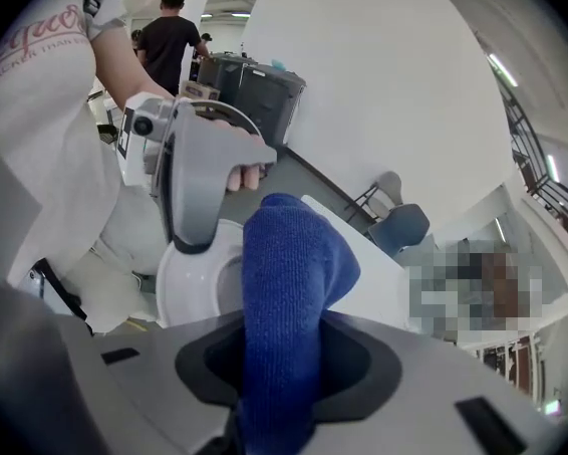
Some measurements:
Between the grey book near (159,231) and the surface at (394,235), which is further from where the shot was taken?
Not found

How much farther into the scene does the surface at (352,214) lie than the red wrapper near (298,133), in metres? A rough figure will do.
Not in the image

Give the pixel coordinates of a blue knitted cloth.
(294,280)

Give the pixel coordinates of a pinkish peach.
No pinkish peach in view

At what distance from the camera does the surface at (400,141) appear, in metres? A rough figure will do.
1.3

